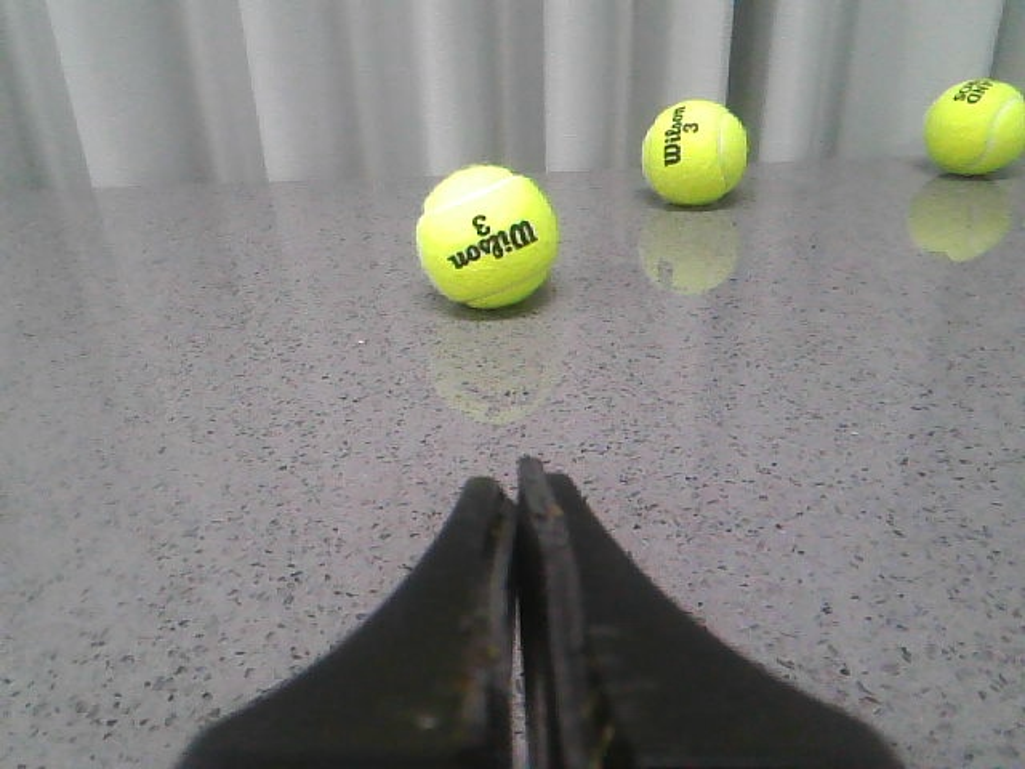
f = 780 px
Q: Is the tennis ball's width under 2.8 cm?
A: No.
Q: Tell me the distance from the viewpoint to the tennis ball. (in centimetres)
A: 35.6 cm.
